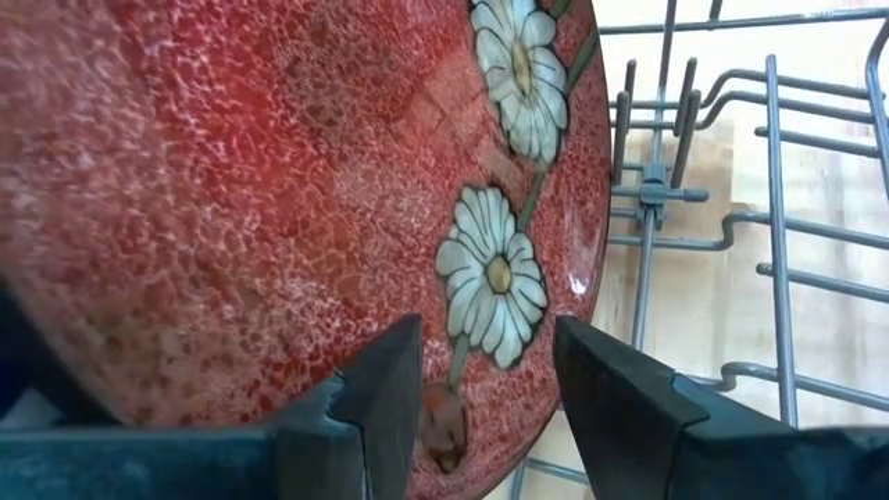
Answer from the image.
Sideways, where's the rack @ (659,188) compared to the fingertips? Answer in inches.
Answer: 3.5 inches right, approximately.
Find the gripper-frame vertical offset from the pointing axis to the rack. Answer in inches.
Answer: Around 0.5 inches up, I think.
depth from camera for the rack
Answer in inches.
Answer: I'd estimate 8.3 inches.
